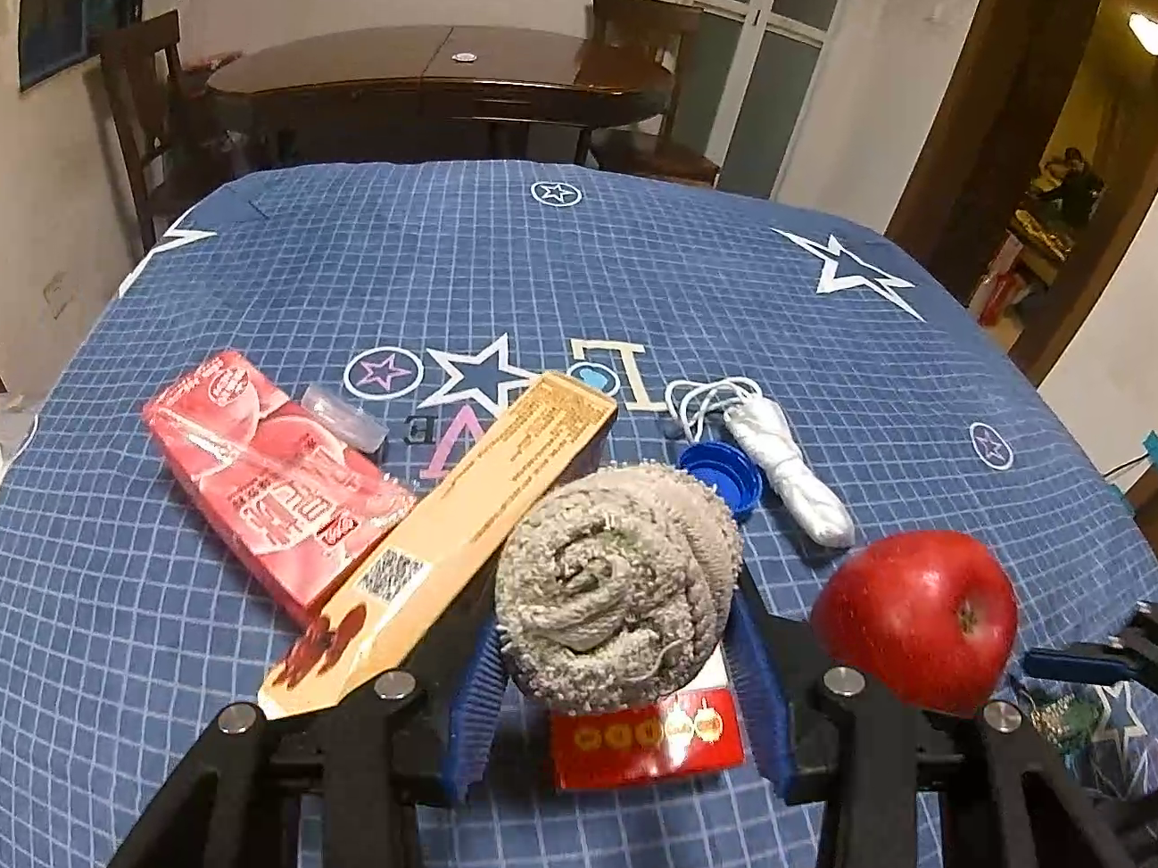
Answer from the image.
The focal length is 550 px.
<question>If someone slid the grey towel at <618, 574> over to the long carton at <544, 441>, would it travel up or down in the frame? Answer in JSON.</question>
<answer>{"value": "up"}</answer>
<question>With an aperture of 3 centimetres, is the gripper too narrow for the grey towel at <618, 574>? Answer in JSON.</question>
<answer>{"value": true}</answer>
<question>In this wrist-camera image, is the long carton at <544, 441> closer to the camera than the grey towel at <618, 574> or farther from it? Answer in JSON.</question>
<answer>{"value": "farther"}</answer>
